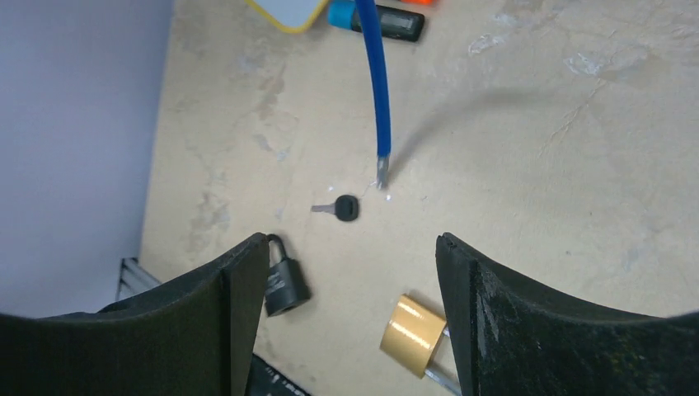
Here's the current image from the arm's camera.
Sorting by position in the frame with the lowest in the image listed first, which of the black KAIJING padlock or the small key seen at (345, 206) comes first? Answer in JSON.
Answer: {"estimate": "the black KAIJING padlock"}
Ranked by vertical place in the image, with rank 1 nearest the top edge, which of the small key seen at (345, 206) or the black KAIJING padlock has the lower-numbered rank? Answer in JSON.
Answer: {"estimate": "the small key"}
